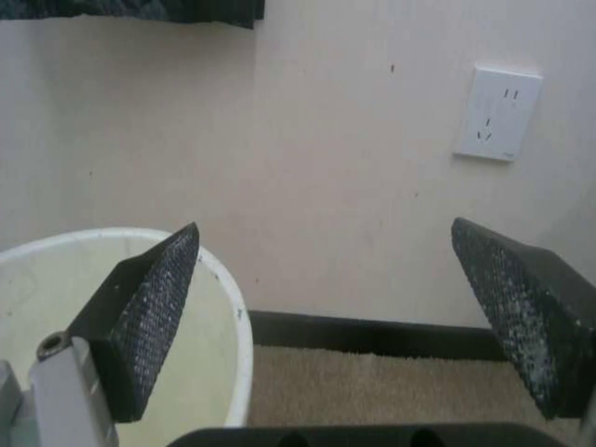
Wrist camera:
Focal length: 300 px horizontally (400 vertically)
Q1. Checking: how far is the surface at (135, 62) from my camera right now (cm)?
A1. 37.8 centimetres

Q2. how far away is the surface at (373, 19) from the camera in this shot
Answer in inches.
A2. 14.1 inches

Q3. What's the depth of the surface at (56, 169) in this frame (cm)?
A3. 42.9 centimetres

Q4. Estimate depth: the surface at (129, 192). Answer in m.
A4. 0.443 metres

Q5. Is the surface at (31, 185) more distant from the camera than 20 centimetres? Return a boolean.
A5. true

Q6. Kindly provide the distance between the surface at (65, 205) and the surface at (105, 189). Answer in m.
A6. 0.069 metres

